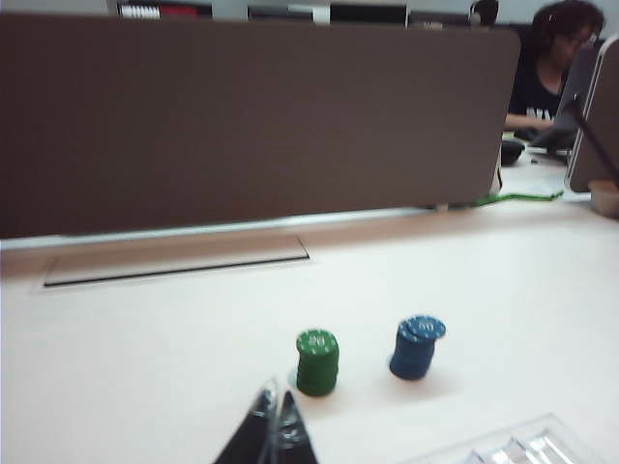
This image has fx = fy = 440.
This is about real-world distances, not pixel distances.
Work out how far pixel x=598, y=210 is from pixel x=366, y=37.
24.4 in.
Estimate how far from the lens pixel x=267, y=379 is.
17.1 in.
Distance of pixel x=402, y=166 from the lens?
31.7 in.
